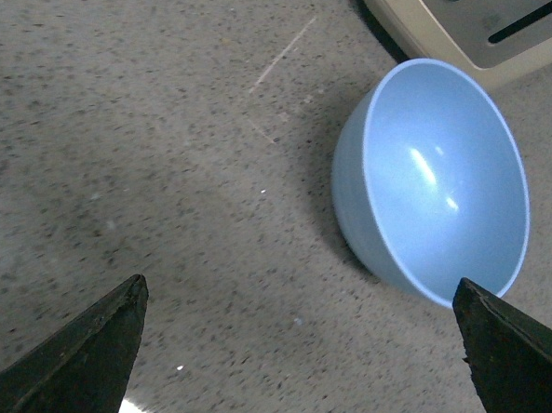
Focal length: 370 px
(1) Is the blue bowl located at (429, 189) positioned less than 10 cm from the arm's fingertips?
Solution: no
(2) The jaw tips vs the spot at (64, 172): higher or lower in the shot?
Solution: lower
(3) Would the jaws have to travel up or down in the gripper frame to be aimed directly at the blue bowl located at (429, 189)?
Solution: down
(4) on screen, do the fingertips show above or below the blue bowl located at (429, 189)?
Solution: below
